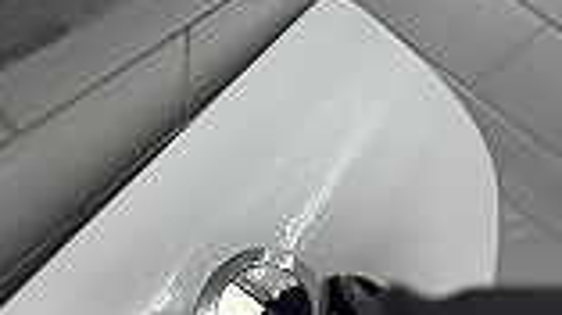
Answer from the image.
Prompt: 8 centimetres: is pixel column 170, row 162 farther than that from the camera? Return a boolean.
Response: True

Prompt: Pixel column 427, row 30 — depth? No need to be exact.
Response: The camera is 28 centimetres from pixel column 427, row 30.

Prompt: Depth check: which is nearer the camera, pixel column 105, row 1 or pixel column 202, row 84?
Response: Pixel column 105, row 1 is closer.

